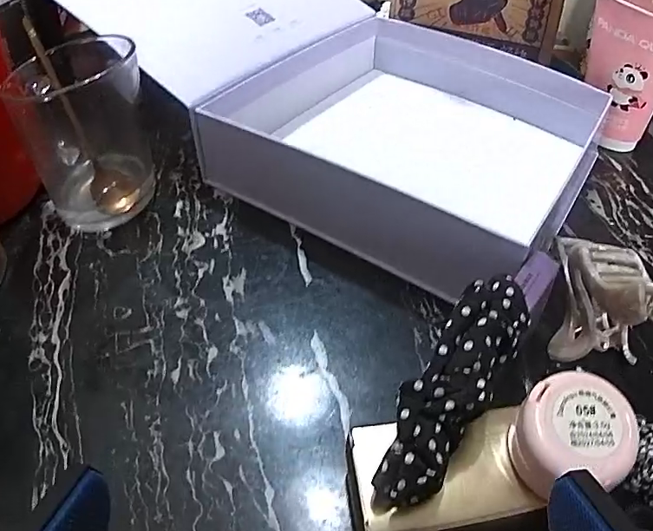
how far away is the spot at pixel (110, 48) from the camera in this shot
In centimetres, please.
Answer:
approximately 31.0 centimetres
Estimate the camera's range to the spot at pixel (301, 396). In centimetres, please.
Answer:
approximately 25.2 centimetres
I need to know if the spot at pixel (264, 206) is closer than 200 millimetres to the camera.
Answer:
no
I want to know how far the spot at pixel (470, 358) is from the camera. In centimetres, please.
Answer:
approximately 18.0 centimetres
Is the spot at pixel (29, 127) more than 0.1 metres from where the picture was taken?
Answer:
yes
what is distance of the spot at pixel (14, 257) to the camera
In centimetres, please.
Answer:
approximately 32.2 centimetres
